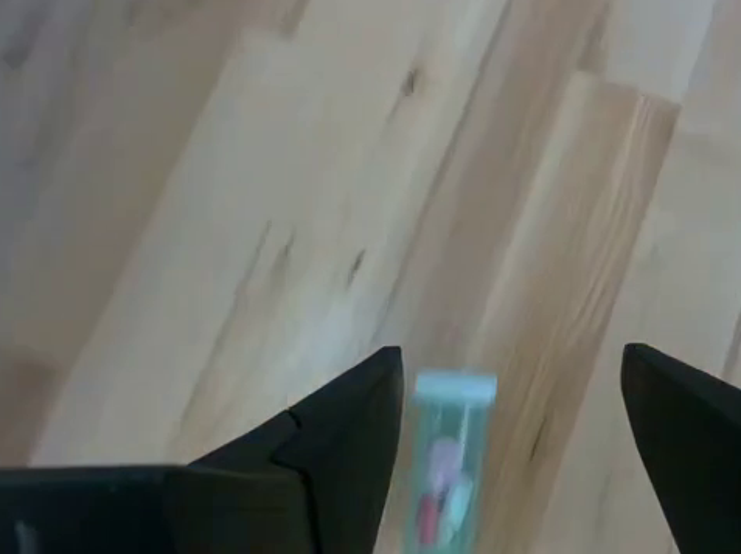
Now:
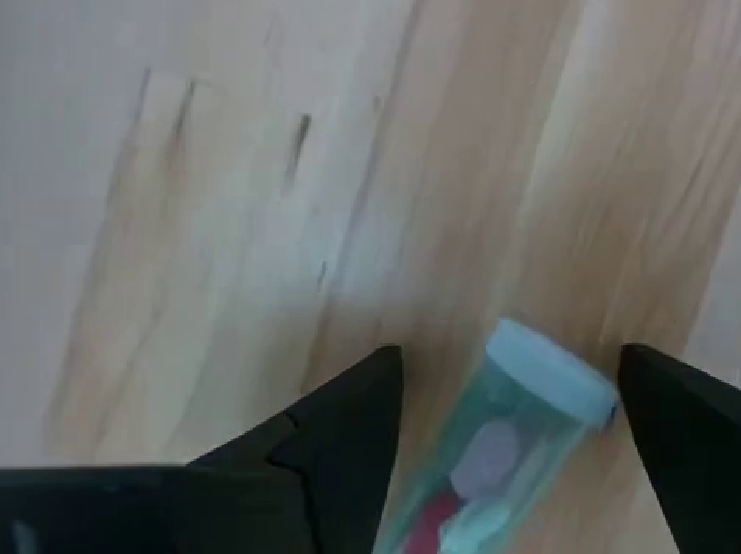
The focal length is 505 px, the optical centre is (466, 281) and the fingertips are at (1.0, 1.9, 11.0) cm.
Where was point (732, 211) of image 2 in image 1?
[611, 318]
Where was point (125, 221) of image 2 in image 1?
[243, 309]
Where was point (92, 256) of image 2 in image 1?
[219, 329]
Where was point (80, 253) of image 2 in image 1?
[211, 327]
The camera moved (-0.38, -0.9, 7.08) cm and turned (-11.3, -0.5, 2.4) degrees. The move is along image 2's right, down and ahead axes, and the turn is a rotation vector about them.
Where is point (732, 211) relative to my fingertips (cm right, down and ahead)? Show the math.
Match in image 1: (611, 318)
Lens distortion: small
Corrected for the turn = (611, 318) rotated by (11.3, 0.5, -2.4) degrees = (616, 212)
Disparity in x = 616 - 732 = -116 px
Pixels from centre = 616 - 466 = 150 px
Depth = (focal length * move right - pixels from centre * move ahead) / disparity = (505 * (-0.38) - 150 * 7.08) / (-116) = (-191.9 - 1062) / (-116) = -1253.9 / (-116) = 10.8 cm
Right of the camera = (x - centre x) * depth / focal length = (732 - 466) * 10.8 / 505 = 5.7 cm
Down from the camera = (y - centre y) * depth / focal length = (211 - 281) * 10.8 / 505 = -1.5 cm
From the fingertips = (right, down, depth) - fingertips = (5.7, -1.5, 10.8) - (1.0, 1.9, 11.0) = (4.7, -3.4, -0.2) cm
If I closed now, would that point be between the fingertips? no
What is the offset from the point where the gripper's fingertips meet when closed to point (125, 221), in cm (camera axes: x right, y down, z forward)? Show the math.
Match in image 1: (243, 309)
Lens distortion: small
Corrected for the turn = (243, 309) rotated by (11.3, 0.5, -2.4) degrees = (246, 218)
Disparity in x = 246 - 125 = 121 px
Pixels from centre = 246 - 466 = -220 px
Depth = (focal length * move right - pixels from centre * move ahead) / disparity = (505 * (-0.38) - (-220) * 7.08) / 121 = (-191.9 - (-1557.6)) / 121 = 1365.7 / 121 = 11.3 cm
Right of the camera = (x - centre x) * depth / focal length = (125 - 466) * 11.3 / 505 = -7.6 cm
Down from the camera = (y - centre y) * depth / focal length = (221 - 281) * 11.3 / 505 = -1.3 cm
From the fingertips = (right, down, depth) - fingertips = (-7.6, -1.3, 11.3) - (1.0, 1.9, 11.0) = (-8.6, -3.2, 0.3) cm
If I closed now, would that point be between the fingertips? no
